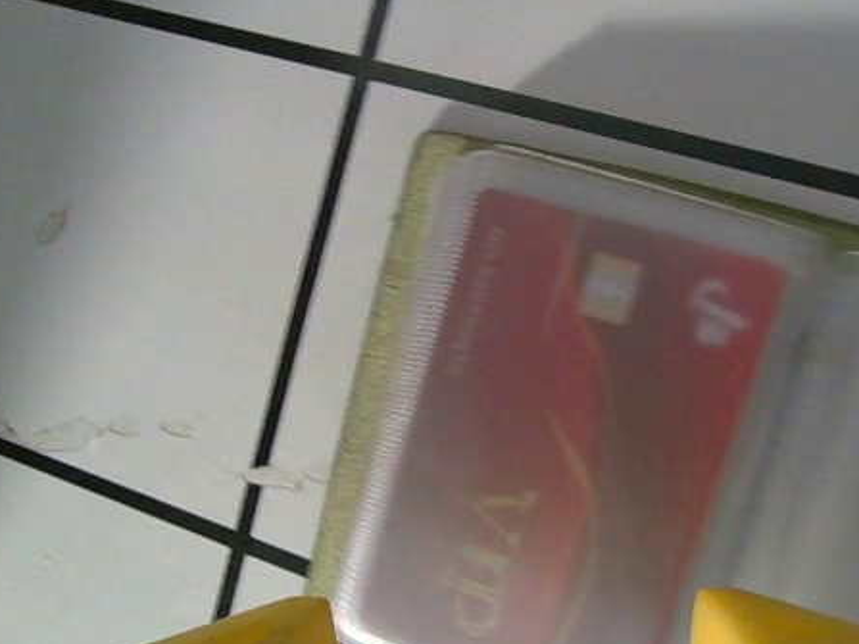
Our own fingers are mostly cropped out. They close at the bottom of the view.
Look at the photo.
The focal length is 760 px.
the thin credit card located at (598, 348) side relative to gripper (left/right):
Right.
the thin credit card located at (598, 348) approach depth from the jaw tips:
0.049 meters.
